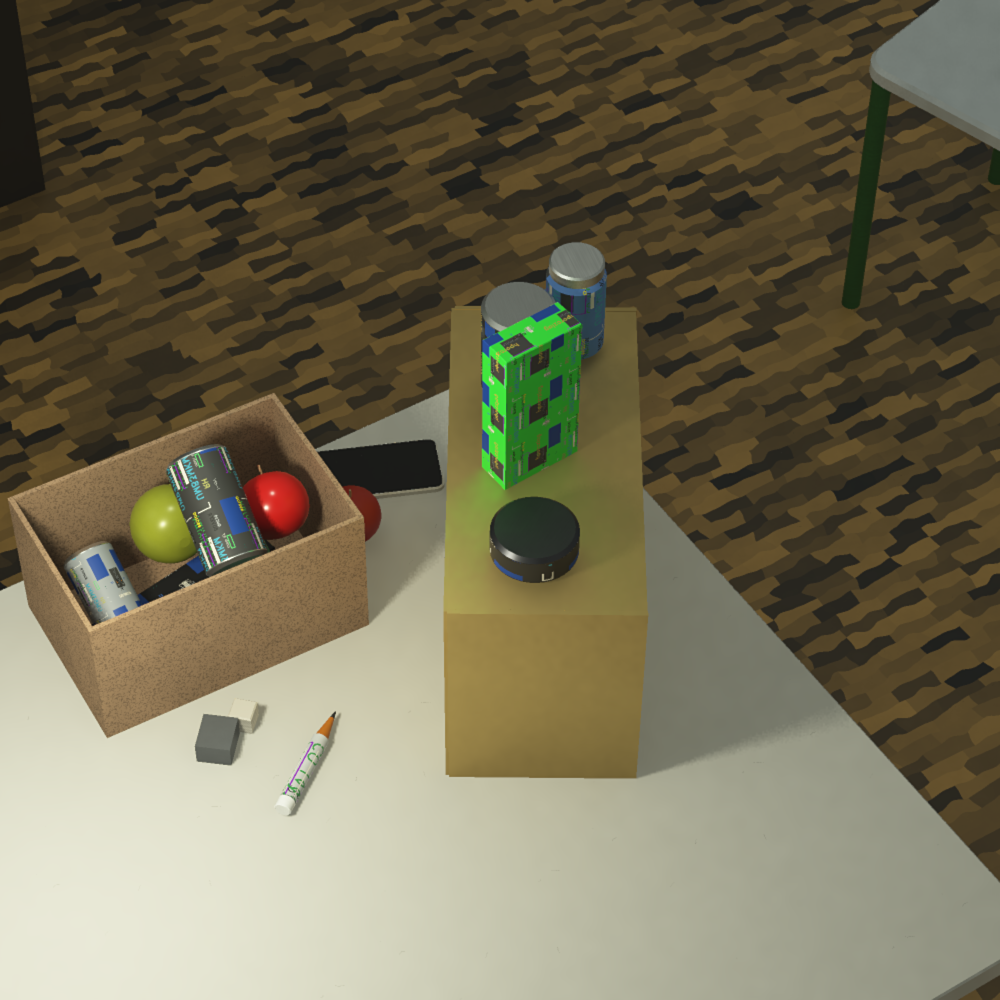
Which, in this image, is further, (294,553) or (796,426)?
(796,426)

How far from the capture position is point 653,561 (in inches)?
114.55

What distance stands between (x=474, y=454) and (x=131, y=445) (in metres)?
1.328

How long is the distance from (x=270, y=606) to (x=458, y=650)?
0.261 m

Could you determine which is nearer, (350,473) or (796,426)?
(350,473)

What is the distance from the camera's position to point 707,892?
2.628 meters

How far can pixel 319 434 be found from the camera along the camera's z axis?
390.8 centimetres

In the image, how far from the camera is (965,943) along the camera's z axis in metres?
2.591

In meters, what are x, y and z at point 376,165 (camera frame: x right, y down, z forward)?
(-0.196, -0.530, 4.300)

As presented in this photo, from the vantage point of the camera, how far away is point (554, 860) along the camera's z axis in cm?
265.2

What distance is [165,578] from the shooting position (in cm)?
283.3

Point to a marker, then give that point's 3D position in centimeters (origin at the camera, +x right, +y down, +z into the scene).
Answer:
(304, 768), at (-19.5, 26.7, 270.2)

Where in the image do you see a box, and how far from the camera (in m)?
(530,395), 2.557 m

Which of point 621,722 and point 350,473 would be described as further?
point 350,473

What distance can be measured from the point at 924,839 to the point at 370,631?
61.2 centimetres

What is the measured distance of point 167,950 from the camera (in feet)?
8.465

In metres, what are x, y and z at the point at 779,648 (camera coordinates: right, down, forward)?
(0.291, 0.155, 2.831)

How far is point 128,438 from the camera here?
12.797 ft

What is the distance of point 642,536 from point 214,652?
0.466 metres
